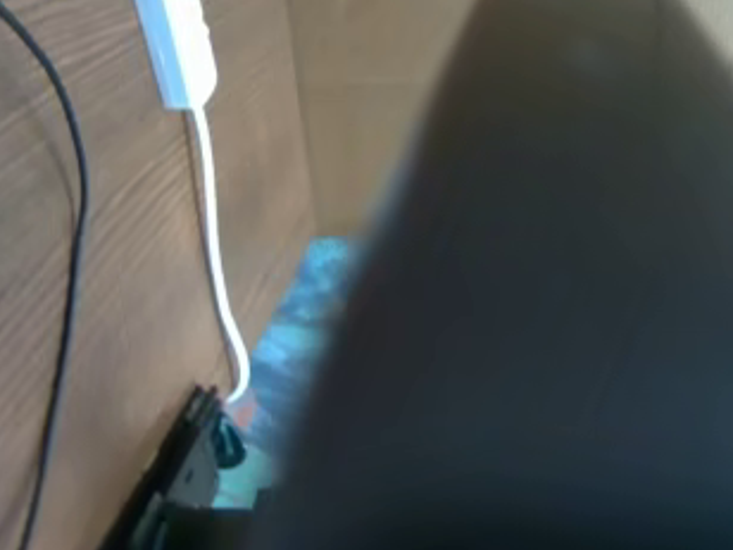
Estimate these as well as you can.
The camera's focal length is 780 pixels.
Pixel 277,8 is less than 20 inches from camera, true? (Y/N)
N
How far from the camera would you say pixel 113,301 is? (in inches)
22.3 inches
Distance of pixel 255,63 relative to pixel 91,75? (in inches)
12.3 inches
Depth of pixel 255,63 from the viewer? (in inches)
32.4 inches
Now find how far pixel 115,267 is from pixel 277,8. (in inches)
17.2 inches
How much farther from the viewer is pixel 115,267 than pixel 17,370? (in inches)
3.8 inches
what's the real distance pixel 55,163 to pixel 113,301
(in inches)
4.3 inches
